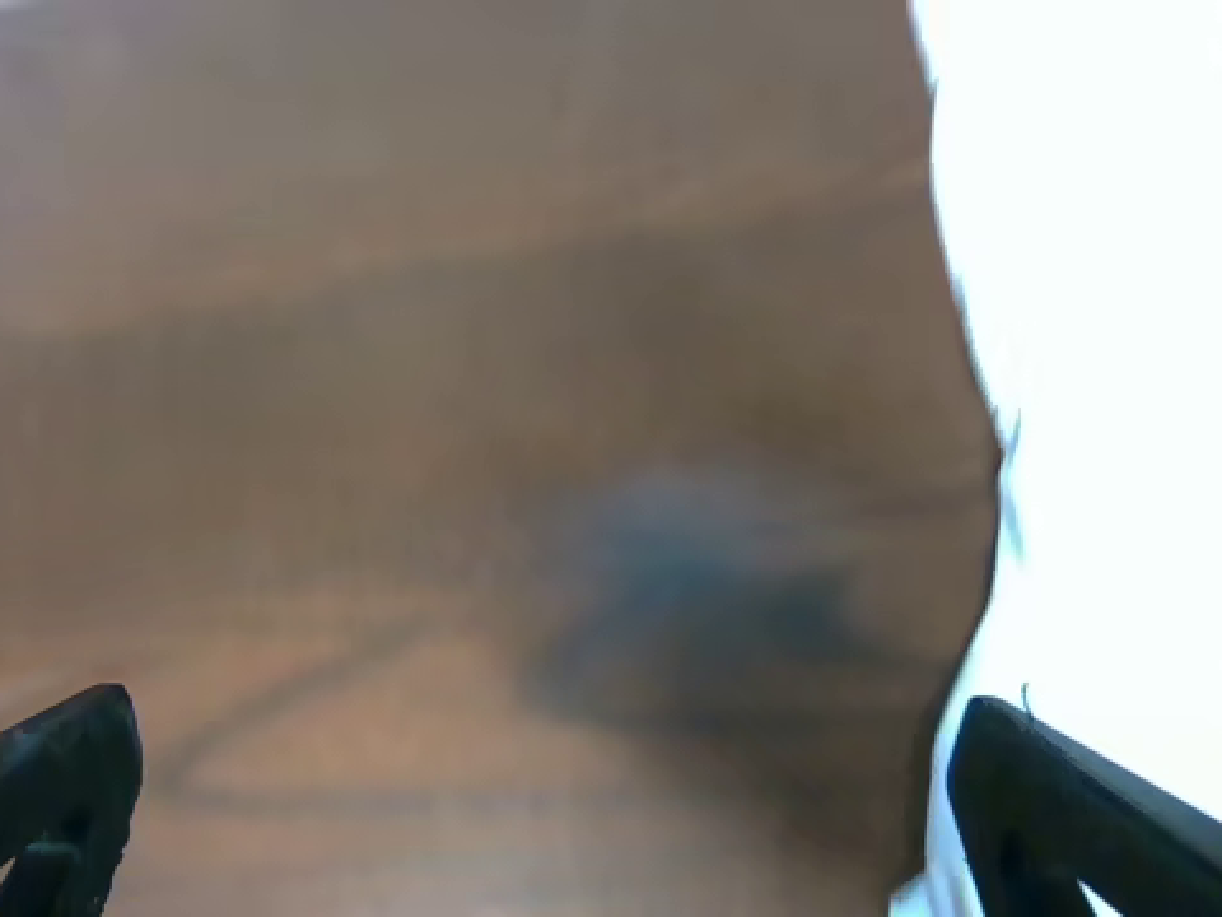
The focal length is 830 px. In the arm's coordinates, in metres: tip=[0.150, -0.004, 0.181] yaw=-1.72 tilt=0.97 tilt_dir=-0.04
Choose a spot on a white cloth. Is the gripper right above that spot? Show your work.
White cloth: at (1172, 632)
Spot straight below the gripper: (643, 876)
Offset right in the image ≈ 0.172 m
Offset up in the image ≈ 0.068 m
Image right, in the arm's axes = (cos(yaw), sin(yaw)) = (cos(-1.72), sin(-1.72)) = (-0.149, -0.989)
Image up, in the arm's axes = (-sin(yaw), cos(yaw)) = (0.989, -0.149)
Move = offset right × image right + offset up × image up = 0.172 × (-0.149, -0.989) + 0.068 × (0.989, -0.149) = (0.042, -0.180) m
Goal = tip + move = (0.150, -0.004) + (0.042, -0.180) = (0.192, -0.184) m
Length of the move = √(0.042² + (-0.180)²) = 0.185 m
Lined up (within 0.02 m)? 0.185 ≥ 0.02, so no
